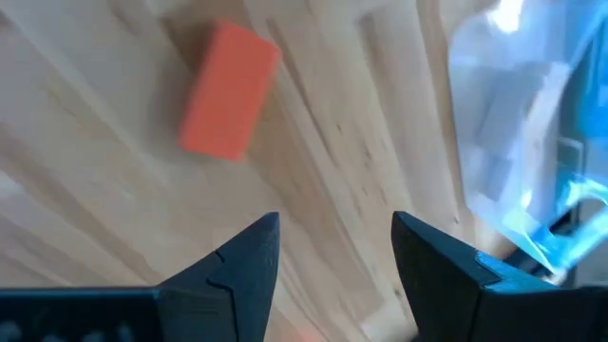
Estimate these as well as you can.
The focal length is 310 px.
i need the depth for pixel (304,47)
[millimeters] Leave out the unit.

170

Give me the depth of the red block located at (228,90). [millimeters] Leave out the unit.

142

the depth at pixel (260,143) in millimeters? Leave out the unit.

180

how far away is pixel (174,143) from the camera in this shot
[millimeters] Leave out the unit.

158

